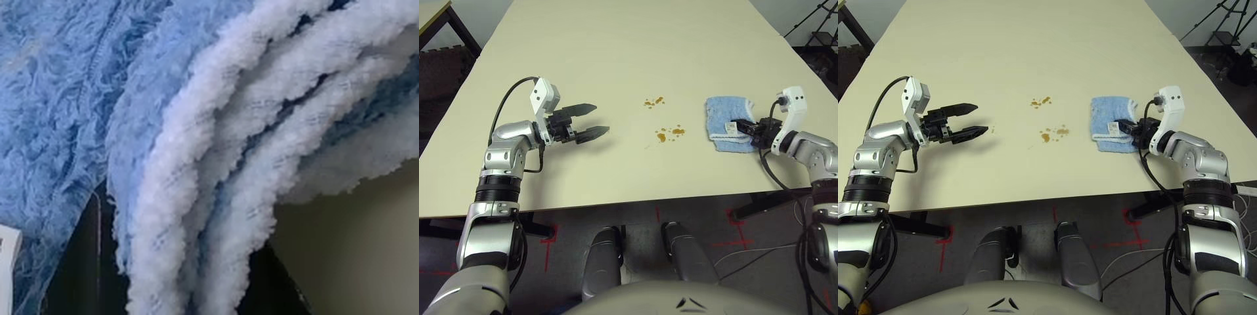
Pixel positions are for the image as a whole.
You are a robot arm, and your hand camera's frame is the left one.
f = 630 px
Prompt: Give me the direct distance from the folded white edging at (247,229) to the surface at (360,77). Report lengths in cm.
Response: approximately 2.9 centimetres

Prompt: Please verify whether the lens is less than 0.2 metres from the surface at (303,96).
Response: yes

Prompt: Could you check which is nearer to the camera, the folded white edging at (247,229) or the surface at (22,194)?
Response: the folded white edging at (247,229)

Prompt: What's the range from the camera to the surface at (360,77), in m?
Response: approximately 0.098 metres

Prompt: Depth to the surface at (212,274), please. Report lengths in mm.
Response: approximately 89 millimetres

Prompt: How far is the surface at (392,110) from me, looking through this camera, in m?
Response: approximately 0.116 metres

